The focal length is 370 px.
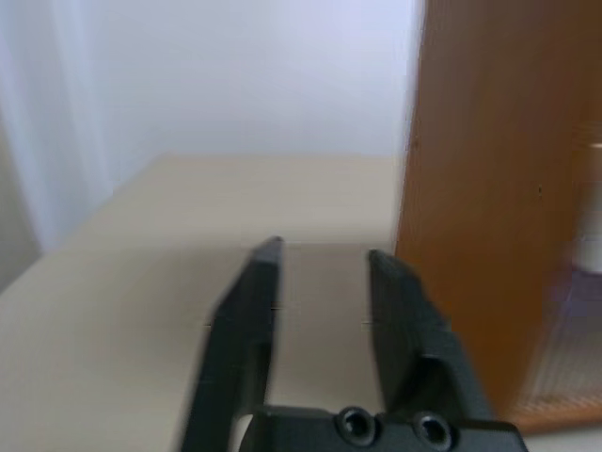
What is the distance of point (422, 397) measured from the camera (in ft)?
0.24

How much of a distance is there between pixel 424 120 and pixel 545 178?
96mm

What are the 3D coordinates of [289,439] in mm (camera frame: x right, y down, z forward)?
(-2, 32, 56)

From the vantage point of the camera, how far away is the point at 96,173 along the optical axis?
682mm

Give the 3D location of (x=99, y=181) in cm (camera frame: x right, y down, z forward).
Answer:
(-37.7, -8.7, 68.8)

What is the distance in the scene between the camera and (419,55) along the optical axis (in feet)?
0.70

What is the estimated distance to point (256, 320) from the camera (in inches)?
2.89

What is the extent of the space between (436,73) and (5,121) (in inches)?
27.16

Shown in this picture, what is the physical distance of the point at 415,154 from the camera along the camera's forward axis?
0.736 feet

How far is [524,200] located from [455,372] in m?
0.10

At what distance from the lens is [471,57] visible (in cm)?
16.7

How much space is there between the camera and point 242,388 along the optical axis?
0.06 metres

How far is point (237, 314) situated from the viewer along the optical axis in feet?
0.24

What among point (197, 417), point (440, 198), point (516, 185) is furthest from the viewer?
point (440, 198)

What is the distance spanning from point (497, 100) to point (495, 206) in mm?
44

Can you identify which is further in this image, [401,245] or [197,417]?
[401,245]

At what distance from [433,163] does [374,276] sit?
128 millimetres

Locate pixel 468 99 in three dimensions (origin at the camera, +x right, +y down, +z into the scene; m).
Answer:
(0.078, -0.060, 0.171)

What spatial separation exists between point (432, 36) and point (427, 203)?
9.2 centimetres

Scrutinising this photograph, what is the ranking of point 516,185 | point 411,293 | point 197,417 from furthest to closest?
point 516,185 > point 411,293 > point 197,417

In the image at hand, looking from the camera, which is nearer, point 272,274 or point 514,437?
point 514,437

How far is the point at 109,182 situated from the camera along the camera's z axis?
690 mm
